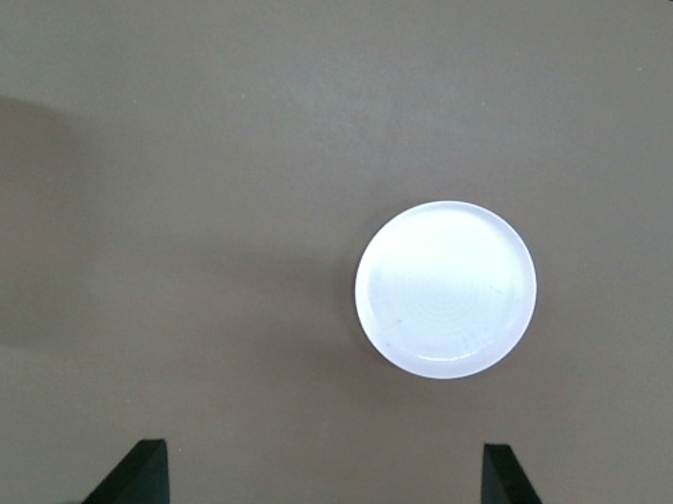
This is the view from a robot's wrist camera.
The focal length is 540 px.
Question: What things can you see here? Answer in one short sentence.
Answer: A round white dish or lid lies on a plain grey-brown surface, with two dark gripper fingertips at the bottom edge.

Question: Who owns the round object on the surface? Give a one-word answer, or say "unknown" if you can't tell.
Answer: Unknown

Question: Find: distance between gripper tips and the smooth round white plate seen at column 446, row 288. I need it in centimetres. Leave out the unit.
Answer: 40.7

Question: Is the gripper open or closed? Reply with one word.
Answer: Open

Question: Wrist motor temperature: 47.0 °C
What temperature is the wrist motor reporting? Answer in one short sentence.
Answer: The wrist motor is reporting 47.0 °C.

